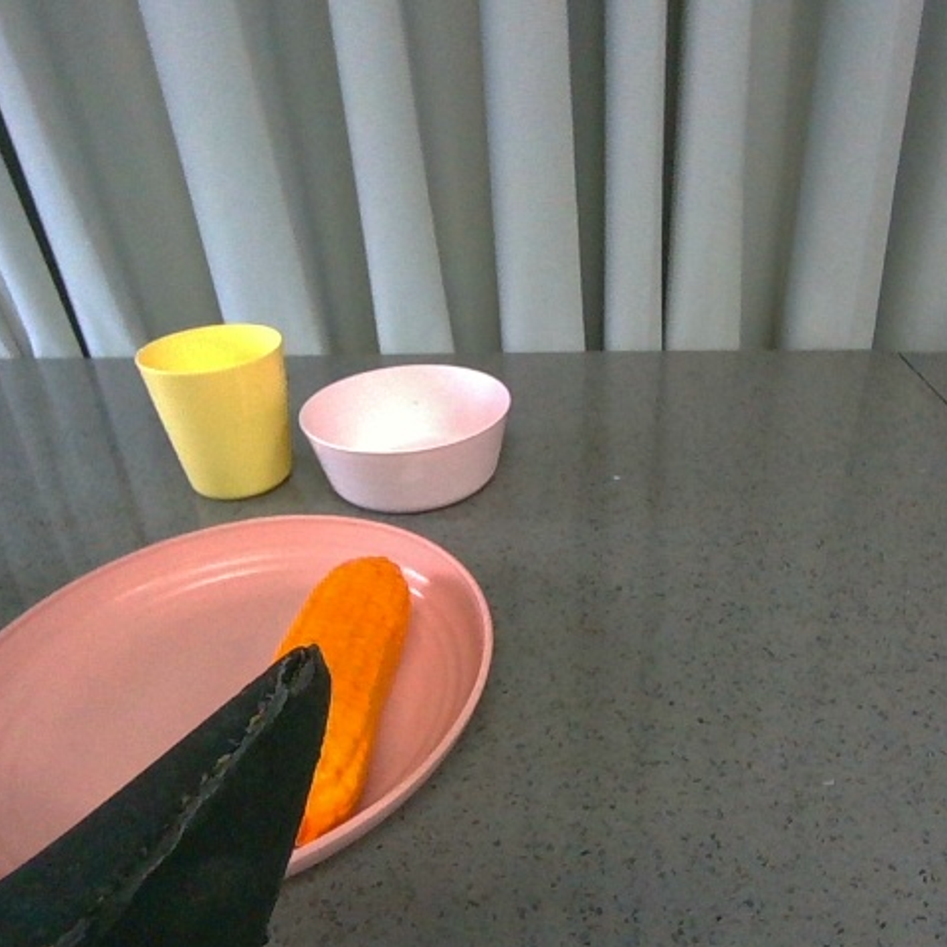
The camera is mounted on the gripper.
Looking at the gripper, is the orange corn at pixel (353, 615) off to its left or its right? left
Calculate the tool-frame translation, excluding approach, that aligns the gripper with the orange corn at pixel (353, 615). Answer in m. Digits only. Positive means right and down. [-0.088, 0.125]
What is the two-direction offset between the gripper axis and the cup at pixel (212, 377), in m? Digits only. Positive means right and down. [-0.187, 0.085]
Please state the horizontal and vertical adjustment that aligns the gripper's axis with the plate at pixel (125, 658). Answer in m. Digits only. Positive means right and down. [-0.191, 0.159]
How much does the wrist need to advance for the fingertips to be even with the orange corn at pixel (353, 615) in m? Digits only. 0.161
